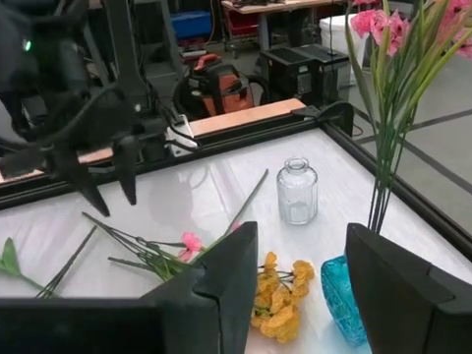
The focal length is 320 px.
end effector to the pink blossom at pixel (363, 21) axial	15 cm
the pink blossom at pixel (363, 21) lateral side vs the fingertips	Right
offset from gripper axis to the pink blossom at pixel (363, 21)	5 cm to the right and 8 cm up
